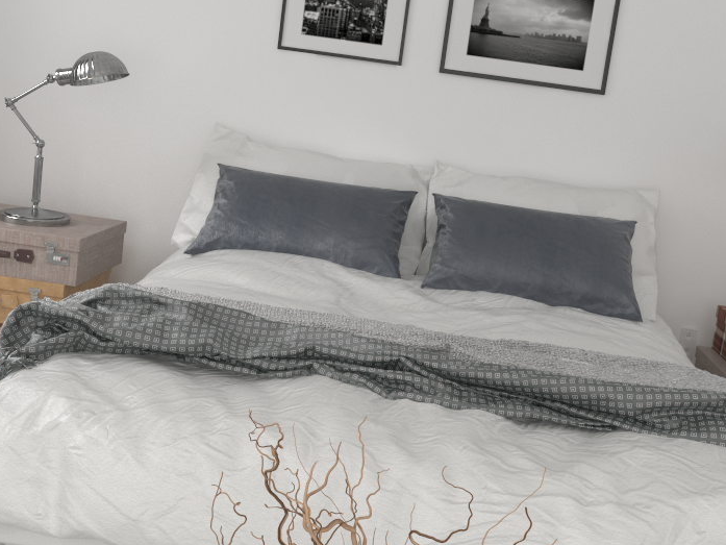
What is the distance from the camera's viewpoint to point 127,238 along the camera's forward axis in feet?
13.9

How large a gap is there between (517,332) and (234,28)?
1.99m

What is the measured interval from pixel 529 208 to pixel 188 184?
154cm

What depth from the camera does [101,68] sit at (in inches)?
138

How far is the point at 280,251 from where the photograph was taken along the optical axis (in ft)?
11.4

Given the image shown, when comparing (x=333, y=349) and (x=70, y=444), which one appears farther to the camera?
(x=333, y=349)

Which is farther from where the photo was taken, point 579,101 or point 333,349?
point 579,101

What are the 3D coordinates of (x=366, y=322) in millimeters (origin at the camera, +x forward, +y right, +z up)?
(2744, 10, -147)

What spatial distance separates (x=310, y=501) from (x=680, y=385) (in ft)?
3.83

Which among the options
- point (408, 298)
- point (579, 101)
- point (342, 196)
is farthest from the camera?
point (579, 101)

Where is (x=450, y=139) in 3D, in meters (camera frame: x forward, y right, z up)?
(4.02, 0.38, 0.58)

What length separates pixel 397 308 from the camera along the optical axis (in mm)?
3192

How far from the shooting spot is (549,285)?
11.1 ft

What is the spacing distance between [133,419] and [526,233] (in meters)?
1.91

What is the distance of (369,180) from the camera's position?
3809mm

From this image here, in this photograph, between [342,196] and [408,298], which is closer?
[408,298]

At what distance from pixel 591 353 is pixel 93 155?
251 centimetres

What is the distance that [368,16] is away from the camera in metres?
3.94

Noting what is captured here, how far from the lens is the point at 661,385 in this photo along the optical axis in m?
2.49

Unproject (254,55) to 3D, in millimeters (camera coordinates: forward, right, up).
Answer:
(4023, -473, 947)

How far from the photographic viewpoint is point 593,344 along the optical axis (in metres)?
2.86

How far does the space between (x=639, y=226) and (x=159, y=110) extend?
2132 mm

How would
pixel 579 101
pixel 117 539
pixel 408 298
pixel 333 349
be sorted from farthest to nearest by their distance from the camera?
pixel 579 101 → pixel 408 298 → pixel 333 349 → pixel 117 539
